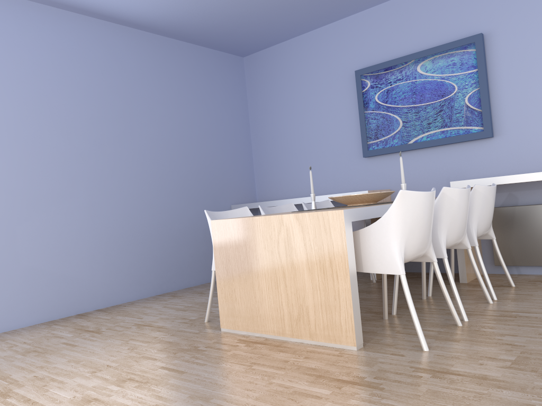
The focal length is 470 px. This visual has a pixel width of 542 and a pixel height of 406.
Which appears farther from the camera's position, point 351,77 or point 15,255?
point 351,77

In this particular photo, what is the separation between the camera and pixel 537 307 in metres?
2.87

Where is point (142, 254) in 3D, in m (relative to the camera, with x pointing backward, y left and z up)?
(-4.60, 1.26, -0.50)

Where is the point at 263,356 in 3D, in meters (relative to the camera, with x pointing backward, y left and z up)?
(-2.43, 0.04, -0.79)

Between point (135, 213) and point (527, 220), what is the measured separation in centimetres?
351

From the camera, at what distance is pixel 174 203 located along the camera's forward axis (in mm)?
4948

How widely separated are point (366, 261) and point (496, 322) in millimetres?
857

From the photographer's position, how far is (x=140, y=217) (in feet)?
15.1

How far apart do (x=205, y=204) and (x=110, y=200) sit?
1159 mm

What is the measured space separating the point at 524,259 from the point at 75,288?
12.5 feet

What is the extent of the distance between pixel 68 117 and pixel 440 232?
3235mm

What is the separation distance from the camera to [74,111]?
165 inches

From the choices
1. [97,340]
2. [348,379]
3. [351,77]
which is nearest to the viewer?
[348,379]

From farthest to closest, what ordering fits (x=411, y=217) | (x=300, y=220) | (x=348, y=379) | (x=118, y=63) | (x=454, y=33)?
1. (x=118, y=63)
2. (x=454, y=33)
3. (x=300, y=220)
4. (x=411, y=217)
5. (x=348, y=379)

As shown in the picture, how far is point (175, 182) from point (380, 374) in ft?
11.3

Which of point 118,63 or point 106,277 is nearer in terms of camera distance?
point 106,277

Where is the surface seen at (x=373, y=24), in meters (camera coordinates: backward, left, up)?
(-4.76, -1.04, 1.82)

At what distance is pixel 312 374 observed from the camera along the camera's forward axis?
211 centimetres

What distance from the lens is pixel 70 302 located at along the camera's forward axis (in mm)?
4027

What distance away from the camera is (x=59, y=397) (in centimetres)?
211

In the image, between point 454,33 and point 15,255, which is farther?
point 454,33

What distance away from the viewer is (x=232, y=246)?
2920mm

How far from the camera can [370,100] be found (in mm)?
4753
